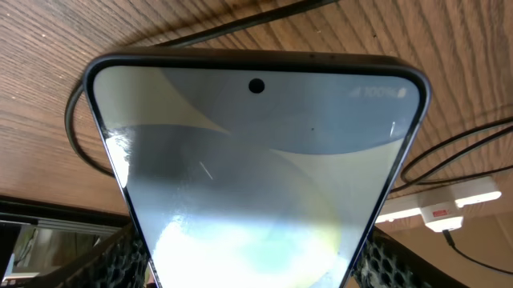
For the arm to point straight at the phone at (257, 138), its up/down shift in the gripper's own frame is 4 centimeters up.
